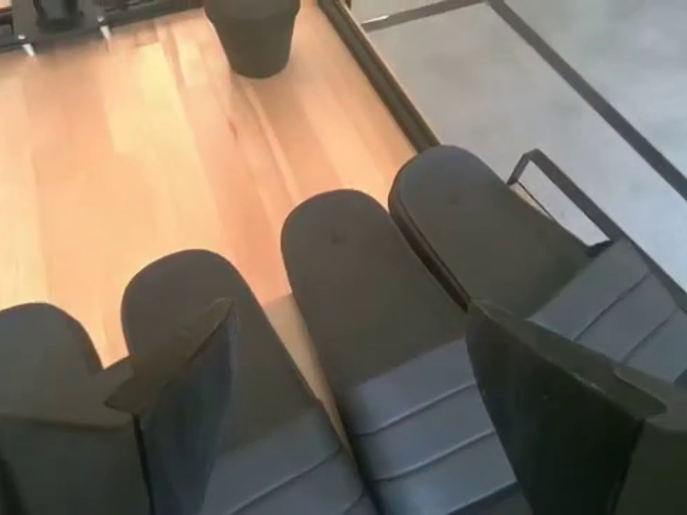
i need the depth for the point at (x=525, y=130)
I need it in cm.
189.6 cm
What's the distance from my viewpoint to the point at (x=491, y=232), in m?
0.295 m
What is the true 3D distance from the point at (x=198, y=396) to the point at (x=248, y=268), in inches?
15.1 in
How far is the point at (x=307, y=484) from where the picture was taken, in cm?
19.3 cm
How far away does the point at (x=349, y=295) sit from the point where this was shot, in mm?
269 mm
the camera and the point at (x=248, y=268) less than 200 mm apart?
no
